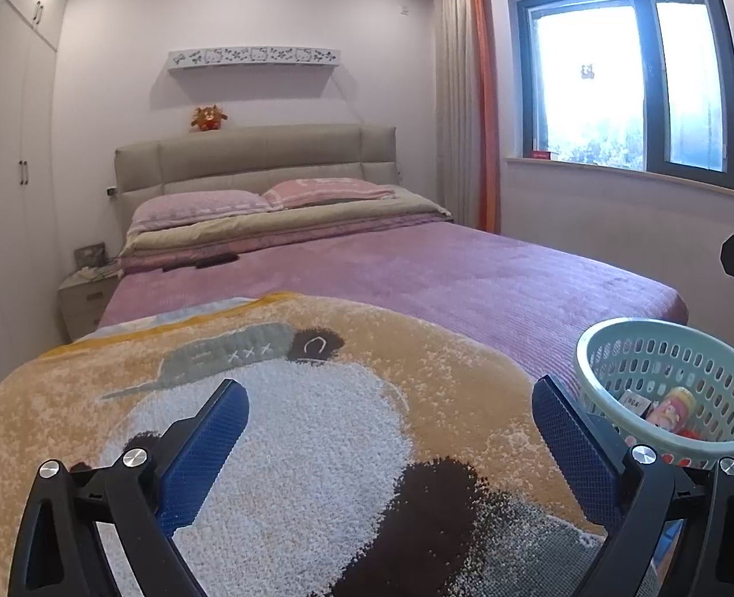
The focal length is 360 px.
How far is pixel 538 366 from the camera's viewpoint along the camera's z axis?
1.968ft

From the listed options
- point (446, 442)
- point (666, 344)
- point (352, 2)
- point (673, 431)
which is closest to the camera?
point (446, 442)

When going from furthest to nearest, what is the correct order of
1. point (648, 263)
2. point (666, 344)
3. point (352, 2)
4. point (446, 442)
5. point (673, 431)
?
point (352, 2)
point (648, 263)
point (666, 344)
point (673, 431)
point (446, 442)

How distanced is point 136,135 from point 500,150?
246.3cm

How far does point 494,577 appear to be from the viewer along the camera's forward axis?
124 millimetres

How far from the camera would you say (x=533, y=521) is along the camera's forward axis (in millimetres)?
149

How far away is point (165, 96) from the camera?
1.718 m

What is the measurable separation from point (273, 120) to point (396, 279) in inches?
66.30

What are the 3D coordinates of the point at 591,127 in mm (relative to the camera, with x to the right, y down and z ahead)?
(1365, -1046, 1675)

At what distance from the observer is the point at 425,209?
77.11 inches

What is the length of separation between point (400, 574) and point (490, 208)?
2511 millimetres

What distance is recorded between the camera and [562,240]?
6.397ft

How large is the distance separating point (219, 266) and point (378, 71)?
2006 millimetres

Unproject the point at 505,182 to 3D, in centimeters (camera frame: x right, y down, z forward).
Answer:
(96.8, -81.0, 226.3)

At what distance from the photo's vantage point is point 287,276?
1157mm

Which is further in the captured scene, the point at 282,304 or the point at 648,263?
the point at 648,263

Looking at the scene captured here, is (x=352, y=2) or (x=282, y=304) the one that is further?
(x=352, y=2)

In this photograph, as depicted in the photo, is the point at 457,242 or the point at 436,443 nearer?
the point at 436,443

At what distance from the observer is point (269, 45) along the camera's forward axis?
1869mm

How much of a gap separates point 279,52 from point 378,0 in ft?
3.380

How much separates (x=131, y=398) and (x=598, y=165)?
7.166 ft

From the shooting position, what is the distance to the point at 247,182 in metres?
1.952

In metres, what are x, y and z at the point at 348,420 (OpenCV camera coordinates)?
(-0.013, 0.085, 0.239)
